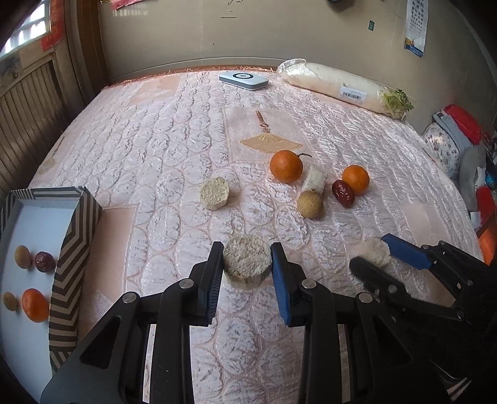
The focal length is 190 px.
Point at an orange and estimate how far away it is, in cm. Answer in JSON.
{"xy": [354, 176], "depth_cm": 17.5}
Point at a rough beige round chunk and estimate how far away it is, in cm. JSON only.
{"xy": [214, 191], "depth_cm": 16.2}
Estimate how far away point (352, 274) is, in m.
0.137
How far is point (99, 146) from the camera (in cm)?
21.7
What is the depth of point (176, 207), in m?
0.167
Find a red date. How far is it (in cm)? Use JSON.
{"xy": [342, 191], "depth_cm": 17.2}
